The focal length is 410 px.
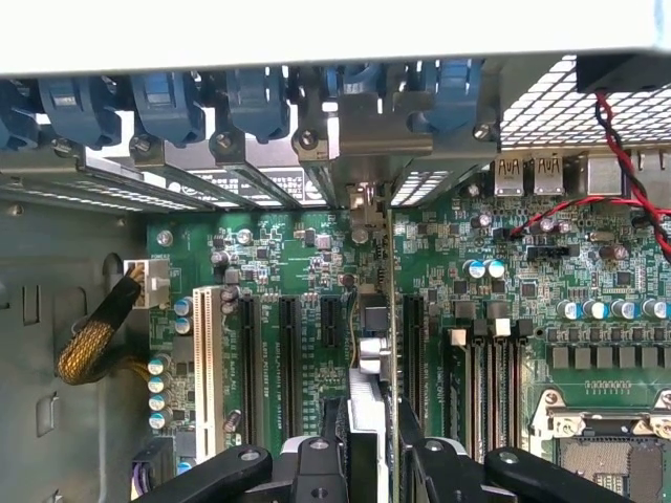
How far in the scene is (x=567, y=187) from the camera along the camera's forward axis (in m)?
0.190

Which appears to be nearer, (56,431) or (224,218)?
(56,431)

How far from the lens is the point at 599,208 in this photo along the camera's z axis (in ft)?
0.660

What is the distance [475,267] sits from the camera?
0.649 ft

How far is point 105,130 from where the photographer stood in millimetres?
92

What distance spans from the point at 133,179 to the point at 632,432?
0.247 metres

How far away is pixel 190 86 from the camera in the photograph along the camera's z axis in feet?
0.295

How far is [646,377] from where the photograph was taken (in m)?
0.201

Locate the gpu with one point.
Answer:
[374,335]

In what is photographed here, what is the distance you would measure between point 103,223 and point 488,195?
180 mm

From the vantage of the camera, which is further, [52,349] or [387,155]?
[52,349]

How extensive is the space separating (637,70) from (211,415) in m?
0.204

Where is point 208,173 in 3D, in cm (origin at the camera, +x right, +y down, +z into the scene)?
(-3.7, -2.4, 12.0)

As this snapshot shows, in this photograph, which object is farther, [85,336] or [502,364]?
[502,364]

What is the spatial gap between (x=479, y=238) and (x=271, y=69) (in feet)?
0.493

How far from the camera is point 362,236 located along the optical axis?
207mm

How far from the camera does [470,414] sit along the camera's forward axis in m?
0.202

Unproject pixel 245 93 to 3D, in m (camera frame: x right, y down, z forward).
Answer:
(-0.018, -0.034, 0.085)
